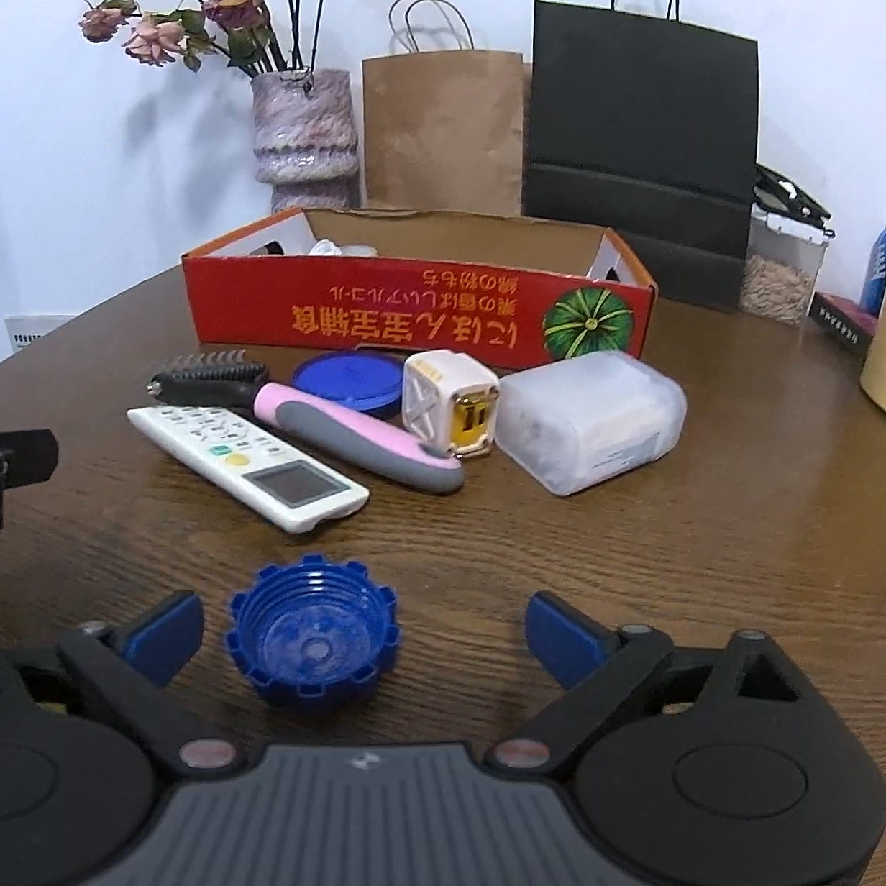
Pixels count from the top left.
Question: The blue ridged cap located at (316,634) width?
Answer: about 5.1 centimeters

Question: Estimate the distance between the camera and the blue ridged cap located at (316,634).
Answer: about 16.1 centimeters

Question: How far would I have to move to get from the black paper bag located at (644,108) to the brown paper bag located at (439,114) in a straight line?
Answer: about 23.8 centimeters

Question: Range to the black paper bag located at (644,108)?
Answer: about 40.2 centimeters

